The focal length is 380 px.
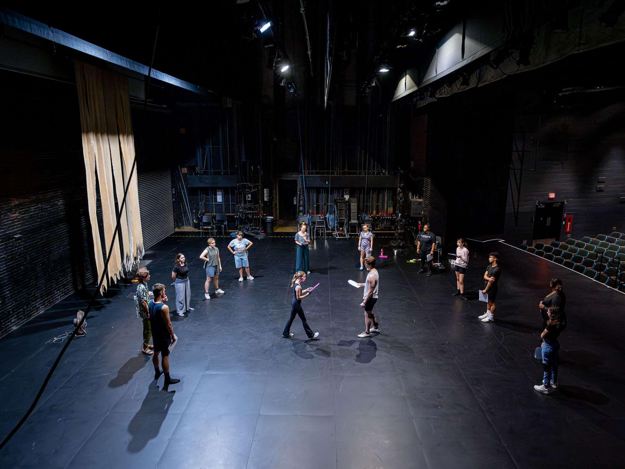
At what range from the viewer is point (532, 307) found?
9.39 m

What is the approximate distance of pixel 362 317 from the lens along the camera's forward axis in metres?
8.88

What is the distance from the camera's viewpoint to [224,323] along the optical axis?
28.1ft

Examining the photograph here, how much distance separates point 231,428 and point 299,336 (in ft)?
9.05

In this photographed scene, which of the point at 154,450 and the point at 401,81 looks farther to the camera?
the point at 401,81

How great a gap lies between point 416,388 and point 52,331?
25.5 ft

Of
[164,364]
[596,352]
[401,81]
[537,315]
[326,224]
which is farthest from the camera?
[326,224]

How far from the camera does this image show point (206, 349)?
7.48 m

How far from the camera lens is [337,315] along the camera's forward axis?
8953mm

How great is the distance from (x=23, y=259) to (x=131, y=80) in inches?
271

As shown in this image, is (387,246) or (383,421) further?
(387,246)

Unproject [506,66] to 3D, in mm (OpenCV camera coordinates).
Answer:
(4254, -3672, 8219)

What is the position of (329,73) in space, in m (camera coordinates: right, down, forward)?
(0.54, -5.07, 11.80)

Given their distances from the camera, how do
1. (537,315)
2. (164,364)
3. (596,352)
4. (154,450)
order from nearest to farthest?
(154,450) → (164,364) → (596,352) → (537,315)

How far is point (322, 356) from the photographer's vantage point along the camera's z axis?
722 cm

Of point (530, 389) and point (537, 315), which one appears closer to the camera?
point (530, 389)

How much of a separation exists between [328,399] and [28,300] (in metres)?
7.45

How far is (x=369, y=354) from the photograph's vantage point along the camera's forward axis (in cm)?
731

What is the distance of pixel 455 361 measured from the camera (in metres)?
7.08

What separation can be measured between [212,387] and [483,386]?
181 inches

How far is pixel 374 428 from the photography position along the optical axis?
17.8 feet

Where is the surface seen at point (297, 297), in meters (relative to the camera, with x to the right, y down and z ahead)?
(-0.30, 1.23, 7.36)

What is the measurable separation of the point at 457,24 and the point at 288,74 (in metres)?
6.11
